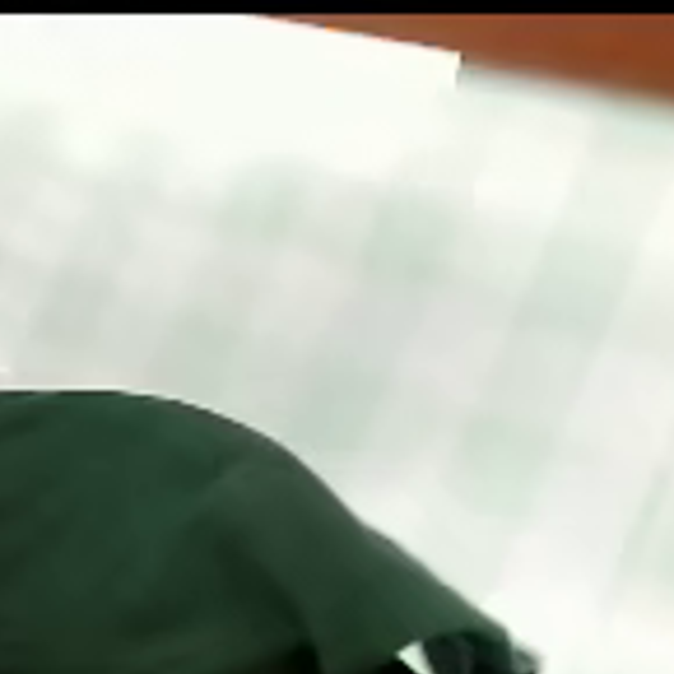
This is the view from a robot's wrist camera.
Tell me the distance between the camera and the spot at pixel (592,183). 43.3cm
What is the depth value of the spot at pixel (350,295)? 46.3cm
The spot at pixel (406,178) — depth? 46.9cm
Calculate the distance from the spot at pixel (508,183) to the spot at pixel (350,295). 8.0cm
